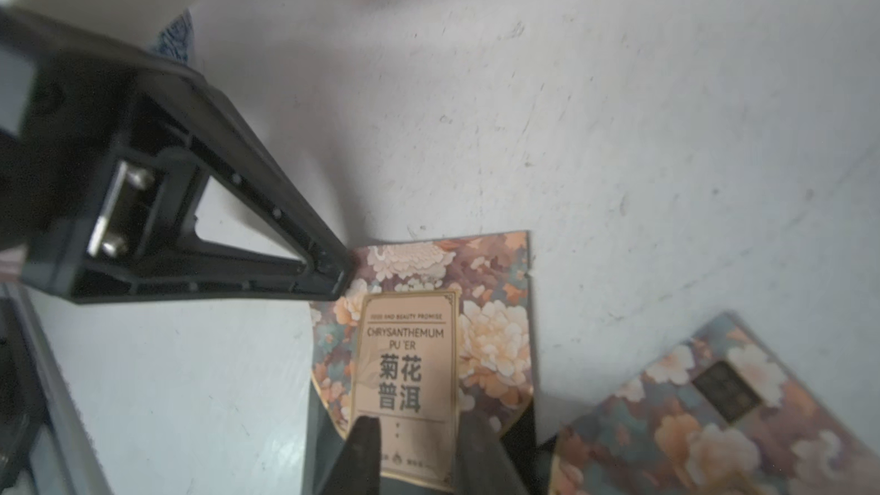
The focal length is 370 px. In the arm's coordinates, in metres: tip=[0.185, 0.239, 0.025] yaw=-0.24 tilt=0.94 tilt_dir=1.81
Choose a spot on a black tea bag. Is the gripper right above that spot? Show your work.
Black tea bag: pixel (418, 354)
Where the gripper would land: (425, 416)
Offset right in the image ≈ -0.003 m
Offset up in the image ≈ 0.015 m
Image right, in the arm's axes = (cos(yaw), sin(yaw)) = (cos(-0.24), sin(-0.24)) = (0.971, -0.238)
Image up, in the arm's axes = (-sin(yaw), cos(yaw)) = (0.238, 0.971)
Move = offset right · image right + offset up · image up = -0.003 · (0.971, -0.238) + 0.015 · (0.238, 0.971) = (0.001, 0.015) m
Goal = tip + move = (0.185, 0.239) + (0.001, 0.015) = (0.186, 0.254) m
Length of the move = √(0.001² + 0.015²) = 0.015 m
Lined up (within 0.02 m)? 0.015 < 0.02, so yes
